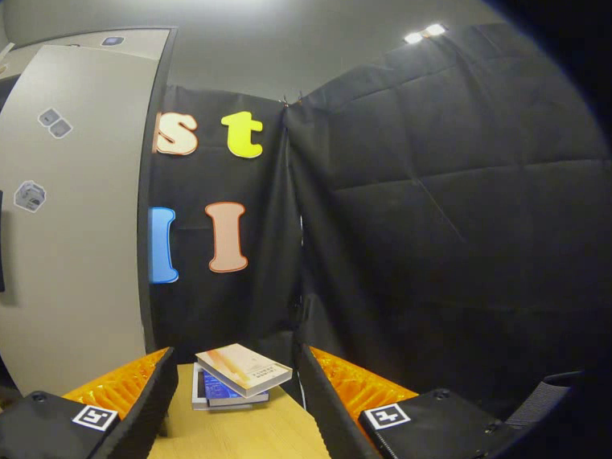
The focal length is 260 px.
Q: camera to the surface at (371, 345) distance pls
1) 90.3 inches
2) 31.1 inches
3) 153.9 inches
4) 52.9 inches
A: 2)
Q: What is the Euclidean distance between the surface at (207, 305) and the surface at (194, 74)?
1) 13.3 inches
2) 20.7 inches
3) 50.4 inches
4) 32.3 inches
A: 3)
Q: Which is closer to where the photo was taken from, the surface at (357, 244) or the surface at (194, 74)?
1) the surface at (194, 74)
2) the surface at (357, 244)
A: 2)
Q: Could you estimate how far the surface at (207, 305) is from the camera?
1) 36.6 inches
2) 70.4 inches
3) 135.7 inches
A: 1)
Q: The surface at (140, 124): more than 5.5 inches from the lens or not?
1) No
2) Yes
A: 2)
